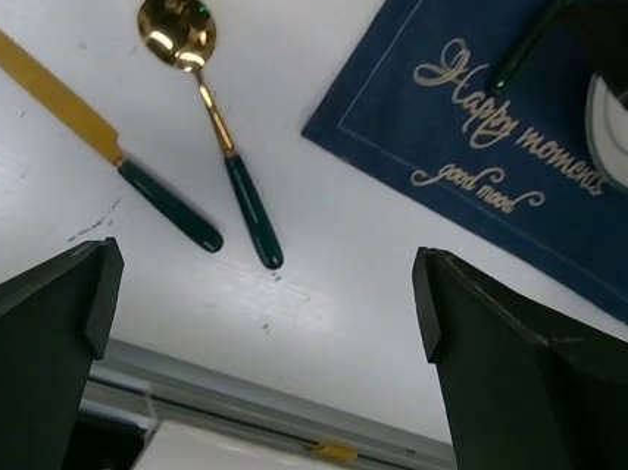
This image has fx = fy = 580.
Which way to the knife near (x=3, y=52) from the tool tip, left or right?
Left

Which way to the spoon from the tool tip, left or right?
Left

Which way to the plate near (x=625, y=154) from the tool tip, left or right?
Right

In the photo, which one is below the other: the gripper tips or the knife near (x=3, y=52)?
The gripper tips

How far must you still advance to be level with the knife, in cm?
16.2cm

